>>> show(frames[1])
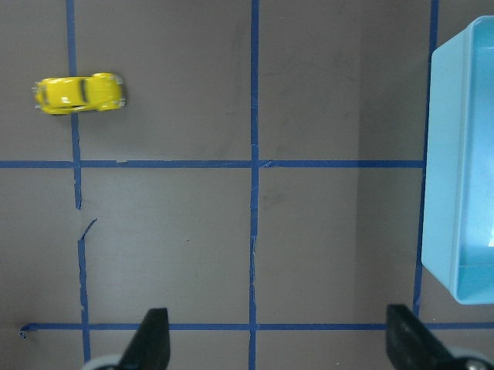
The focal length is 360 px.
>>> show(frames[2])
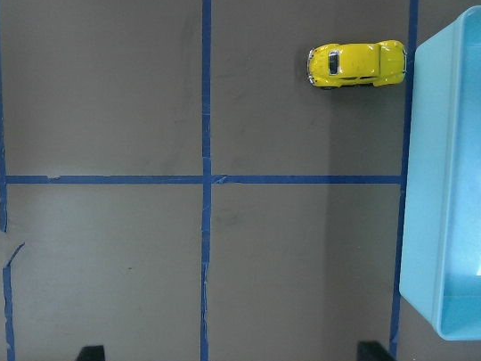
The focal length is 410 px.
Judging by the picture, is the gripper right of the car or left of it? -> Left
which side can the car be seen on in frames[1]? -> Left
